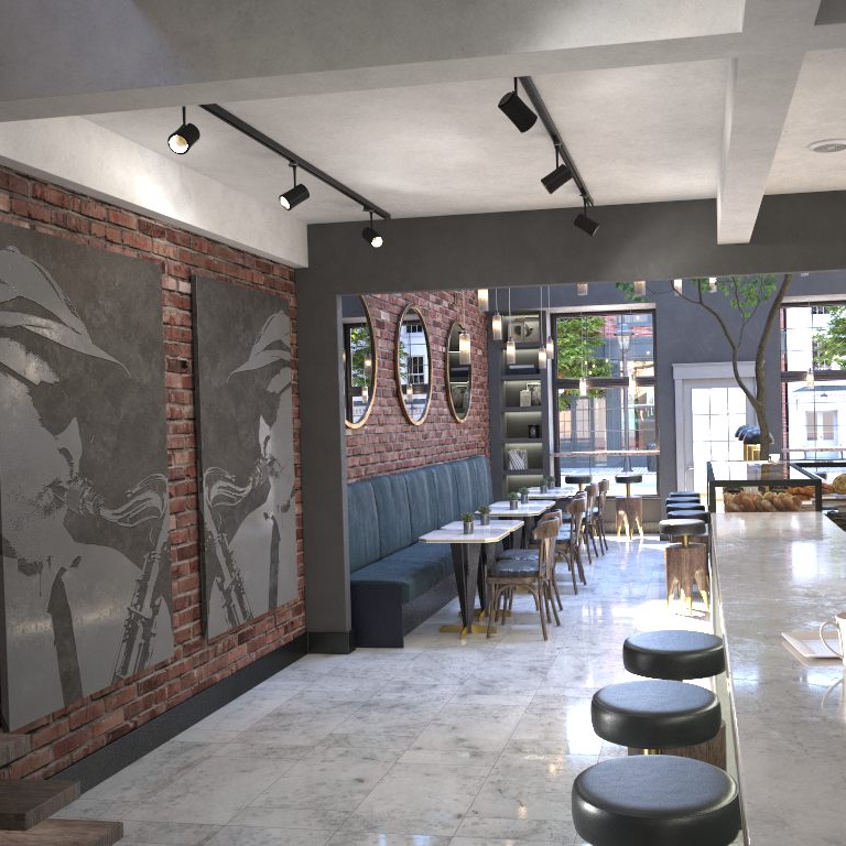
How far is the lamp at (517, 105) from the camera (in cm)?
371.8
